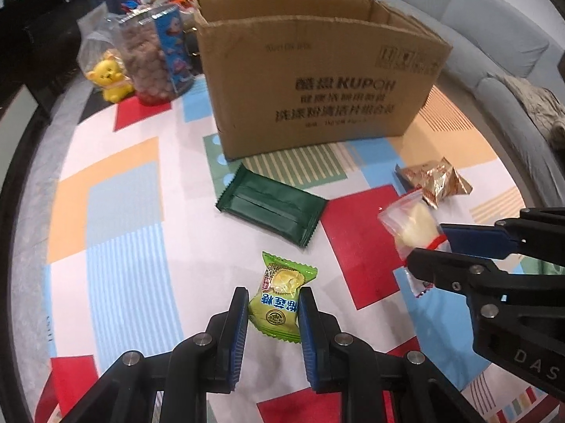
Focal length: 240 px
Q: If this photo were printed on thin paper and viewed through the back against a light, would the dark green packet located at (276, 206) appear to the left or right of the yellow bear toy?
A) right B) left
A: B)
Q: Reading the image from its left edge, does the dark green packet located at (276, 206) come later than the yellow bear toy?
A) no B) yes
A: B)
